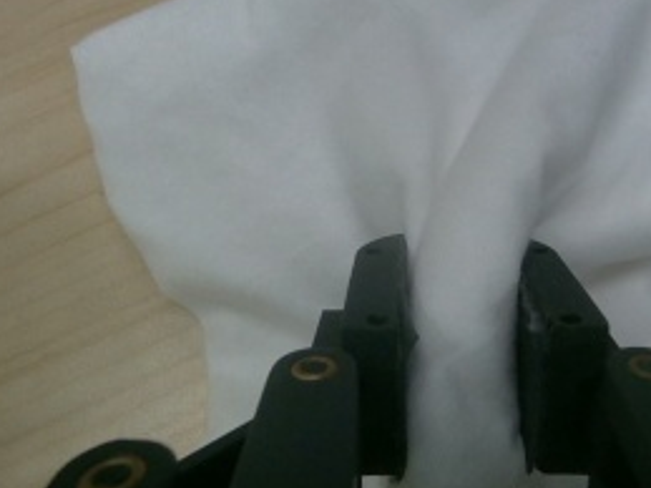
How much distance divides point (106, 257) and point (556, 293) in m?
0.109

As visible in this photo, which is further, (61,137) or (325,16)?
(61,137)

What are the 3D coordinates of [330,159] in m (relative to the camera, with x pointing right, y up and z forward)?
(0.002, 0.019, 0.125)

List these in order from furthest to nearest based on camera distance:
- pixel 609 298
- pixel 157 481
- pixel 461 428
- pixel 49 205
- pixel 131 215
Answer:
pixel 49 205 > pixel 131 215 > pixel 609 298 > pixel 461 428 > pixel 157 481

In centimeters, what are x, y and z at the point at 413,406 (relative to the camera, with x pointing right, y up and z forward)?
(1.4, -2.6, 8.5)

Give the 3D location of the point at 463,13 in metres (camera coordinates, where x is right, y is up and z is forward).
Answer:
(0.034, 0.056, 0.130)

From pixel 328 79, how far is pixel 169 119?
38 mm

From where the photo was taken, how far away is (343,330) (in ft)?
0.252

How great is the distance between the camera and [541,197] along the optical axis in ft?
0.321

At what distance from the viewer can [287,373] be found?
2.81 inches

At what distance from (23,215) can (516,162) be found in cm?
12.4

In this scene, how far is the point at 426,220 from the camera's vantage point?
0.345 feet

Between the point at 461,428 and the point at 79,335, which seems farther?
the point at 79,335

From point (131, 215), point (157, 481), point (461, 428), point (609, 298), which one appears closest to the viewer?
point (157, 481)

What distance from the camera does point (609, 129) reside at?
107 mm

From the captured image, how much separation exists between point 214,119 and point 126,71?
25mm

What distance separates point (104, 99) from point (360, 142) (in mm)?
62

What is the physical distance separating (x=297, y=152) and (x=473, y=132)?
0.041m

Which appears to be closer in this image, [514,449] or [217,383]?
[514,449]

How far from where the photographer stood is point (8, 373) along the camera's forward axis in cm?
13.6

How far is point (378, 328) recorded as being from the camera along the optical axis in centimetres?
7.5

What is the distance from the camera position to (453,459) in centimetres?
8.2

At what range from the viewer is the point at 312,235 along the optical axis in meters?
0.116
